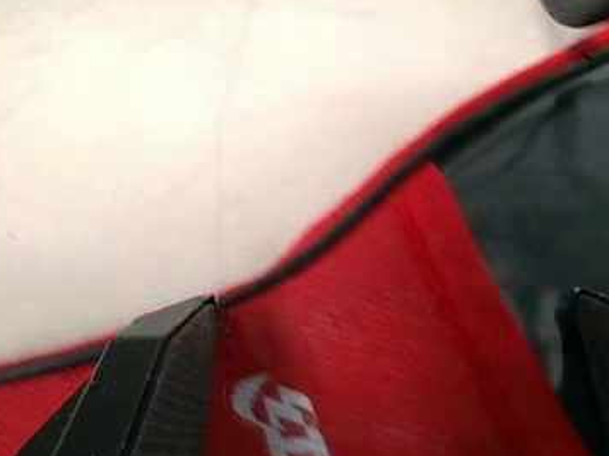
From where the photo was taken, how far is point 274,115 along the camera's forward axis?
12.9 centimetres

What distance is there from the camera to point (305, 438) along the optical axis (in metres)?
0.094

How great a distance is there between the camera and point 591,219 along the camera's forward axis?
10.9 centimetres

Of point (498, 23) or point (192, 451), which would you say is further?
point (498, 23)

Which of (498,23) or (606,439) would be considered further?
(498,23)

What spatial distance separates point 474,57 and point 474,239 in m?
0.041

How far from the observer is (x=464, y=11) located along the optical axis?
0.447 feet

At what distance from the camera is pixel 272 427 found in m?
0.095

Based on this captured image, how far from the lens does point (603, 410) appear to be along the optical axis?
9.1 cm

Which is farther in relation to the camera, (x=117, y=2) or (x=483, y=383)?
(x=117, y=2)

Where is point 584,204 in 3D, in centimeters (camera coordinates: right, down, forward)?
(4.6, -0.4, 11.0)

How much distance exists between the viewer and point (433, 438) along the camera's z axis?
0.312 feet

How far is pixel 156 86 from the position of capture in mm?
132

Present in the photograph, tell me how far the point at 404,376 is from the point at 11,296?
2.61 inches

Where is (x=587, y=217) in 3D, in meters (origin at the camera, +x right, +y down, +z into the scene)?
(0.047, -0.002, 0.109)

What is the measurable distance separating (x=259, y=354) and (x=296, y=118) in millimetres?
49

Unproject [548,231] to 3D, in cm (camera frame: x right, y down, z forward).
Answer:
(4.0, 0.1, 11.0)

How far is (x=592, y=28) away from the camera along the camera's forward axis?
130 mm

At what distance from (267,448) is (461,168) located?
5.7cm

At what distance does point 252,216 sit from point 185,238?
0.012 metres

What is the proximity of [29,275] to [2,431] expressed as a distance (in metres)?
0.030
